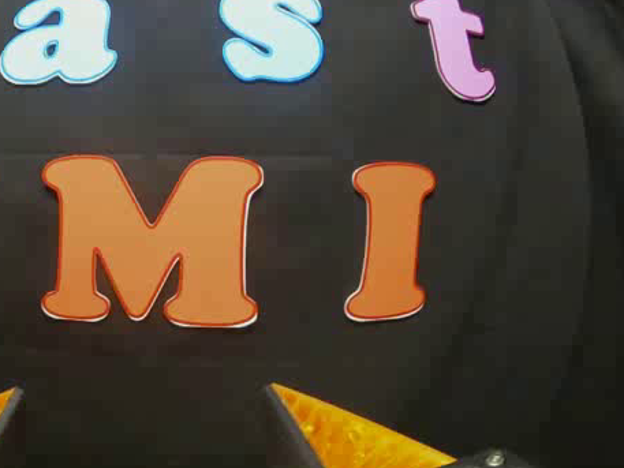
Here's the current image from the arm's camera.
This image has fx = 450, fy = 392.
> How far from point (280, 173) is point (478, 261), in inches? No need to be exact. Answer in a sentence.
The distance separating point (478, 261) and point (280, 173) is roughly 16 inches.
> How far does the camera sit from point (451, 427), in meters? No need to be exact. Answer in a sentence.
The z-distance from the camera to point (451, 427) is 0.83 meters.
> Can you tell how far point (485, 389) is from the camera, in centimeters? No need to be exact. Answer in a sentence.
The camera sees point (485, 389) at a depth of 84 centimeters.
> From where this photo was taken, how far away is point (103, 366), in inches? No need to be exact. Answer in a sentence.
From the viewpoint of this photo, point (103, 366) is 26 inches away.
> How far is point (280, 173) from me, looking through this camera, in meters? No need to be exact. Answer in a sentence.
In camera coordinates, point (280, 173) has a depth of 0.71 meters.
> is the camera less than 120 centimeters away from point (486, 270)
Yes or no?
yes
